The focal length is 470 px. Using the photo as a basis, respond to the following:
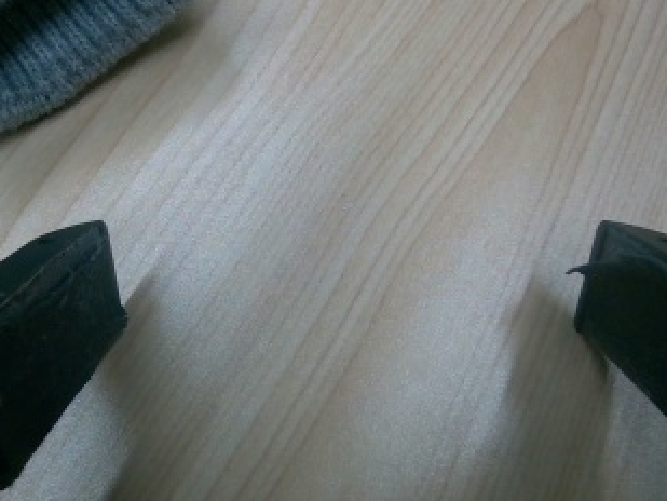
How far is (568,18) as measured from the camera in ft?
0.43

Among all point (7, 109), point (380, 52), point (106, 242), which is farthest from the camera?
point (380, 52)

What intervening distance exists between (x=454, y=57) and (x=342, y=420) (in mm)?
94

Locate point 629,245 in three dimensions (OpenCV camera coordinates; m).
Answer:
(0.047, -0.001, 0.076)

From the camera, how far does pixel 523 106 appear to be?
11.7 cm

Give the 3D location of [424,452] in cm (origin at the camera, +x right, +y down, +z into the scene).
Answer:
(1.7, 3.7, 8.7)

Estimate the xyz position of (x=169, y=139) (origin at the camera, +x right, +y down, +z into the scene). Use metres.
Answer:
(-0.039, -0.026, 0.110)

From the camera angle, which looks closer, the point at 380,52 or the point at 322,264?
the point at 322,264

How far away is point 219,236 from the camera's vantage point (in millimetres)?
101

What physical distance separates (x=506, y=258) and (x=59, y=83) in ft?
0.36

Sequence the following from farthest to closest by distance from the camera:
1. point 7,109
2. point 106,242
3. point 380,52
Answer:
point 380,52, point 7,109, point 106,242

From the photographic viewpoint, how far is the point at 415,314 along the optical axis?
0.10 metres

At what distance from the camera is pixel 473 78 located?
4.73 inches

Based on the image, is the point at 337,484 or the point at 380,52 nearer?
the point at 337,484

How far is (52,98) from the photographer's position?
0.11 m

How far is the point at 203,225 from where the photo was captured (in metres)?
0.10

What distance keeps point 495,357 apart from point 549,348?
0.037ft

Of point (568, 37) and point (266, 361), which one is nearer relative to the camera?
point (266, 361)

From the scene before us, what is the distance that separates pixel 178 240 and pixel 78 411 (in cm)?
3.8

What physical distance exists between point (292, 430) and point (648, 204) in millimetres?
93

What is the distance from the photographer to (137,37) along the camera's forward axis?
0.11 metres

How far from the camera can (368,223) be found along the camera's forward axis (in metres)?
0.10

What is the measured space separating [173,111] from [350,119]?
0.142 feet
